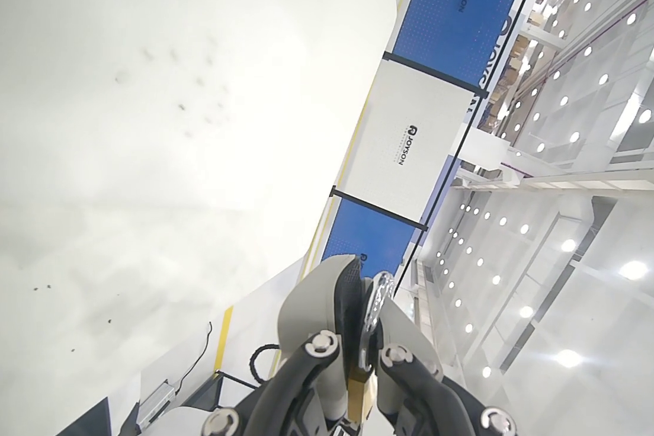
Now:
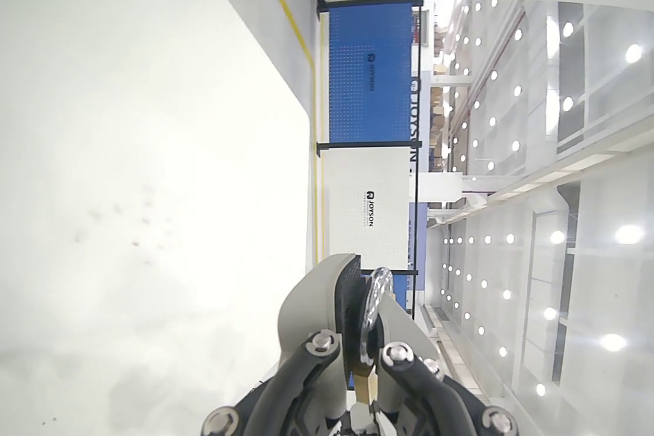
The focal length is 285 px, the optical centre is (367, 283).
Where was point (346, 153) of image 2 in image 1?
[407, 73]
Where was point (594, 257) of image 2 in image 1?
[591, 278]
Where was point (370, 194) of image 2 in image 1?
[413, 129]
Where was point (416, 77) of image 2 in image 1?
[512, 19]
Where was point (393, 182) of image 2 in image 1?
[440, 125]
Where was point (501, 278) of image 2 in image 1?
[498, 263]
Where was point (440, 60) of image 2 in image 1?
[540, 9]
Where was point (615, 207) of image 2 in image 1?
[636, 239]
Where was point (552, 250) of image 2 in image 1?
[557, 256]
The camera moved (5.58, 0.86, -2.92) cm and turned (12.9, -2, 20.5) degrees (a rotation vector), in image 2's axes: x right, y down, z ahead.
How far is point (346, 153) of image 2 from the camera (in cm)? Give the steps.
In image 1: (407, 73)
Lens distortion: small
Corrected for the turn = (407, 73) rotated by (-12.9, 2, -20.5) degrees = (355, 156)
Parallax in x = 355 - 346 = 9 px, too small to triangulate
Estimated depth ≈ 310.1 cm
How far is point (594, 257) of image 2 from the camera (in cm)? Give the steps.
In image 1: (591, 278)
Lens distortion: too large to triangulate
Estimated depth ≈ 428.2 cm
